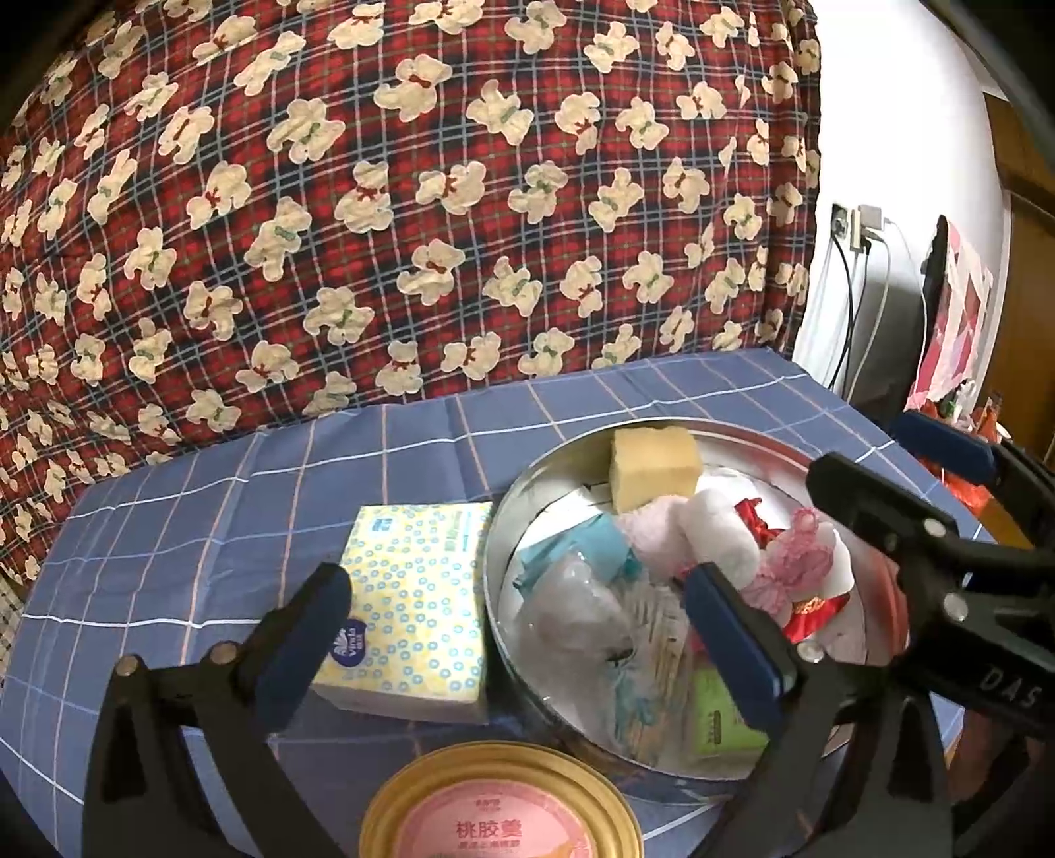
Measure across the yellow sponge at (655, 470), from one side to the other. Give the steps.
Physical span ~ 5.0 cm
Edge pixels: (652, 428), (657, 497)
Span in pixels = sqrt((657 - 652)**2 + (497 - 428)**2) = 69 px
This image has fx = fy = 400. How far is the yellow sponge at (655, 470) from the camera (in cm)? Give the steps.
Depth = focal length * physical span / span in pixels = 400 * 5.0 / 69 = 29.0 cm
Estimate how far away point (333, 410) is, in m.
0.461
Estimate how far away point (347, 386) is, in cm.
44.6
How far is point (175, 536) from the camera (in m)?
0.294
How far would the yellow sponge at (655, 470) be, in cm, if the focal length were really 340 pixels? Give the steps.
Depth = focal length * physical span / span in pixels = 340 * 5.0 / 69 = 24.6 cm
